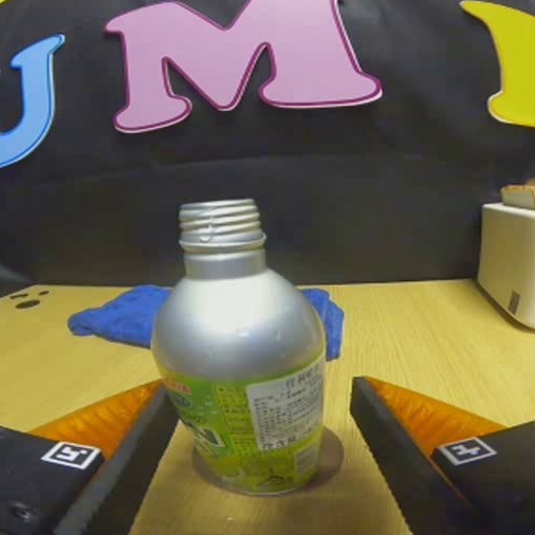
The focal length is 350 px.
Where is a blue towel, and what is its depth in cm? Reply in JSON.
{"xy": [116, 320], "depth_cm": 41.6}
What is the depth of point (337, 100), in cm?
40.6
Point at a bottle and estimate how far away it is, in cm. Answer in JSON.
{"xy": [239, 336], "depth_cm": 11.0}
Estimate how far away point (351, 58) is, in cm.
36.7
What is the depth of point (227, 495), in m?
0.17
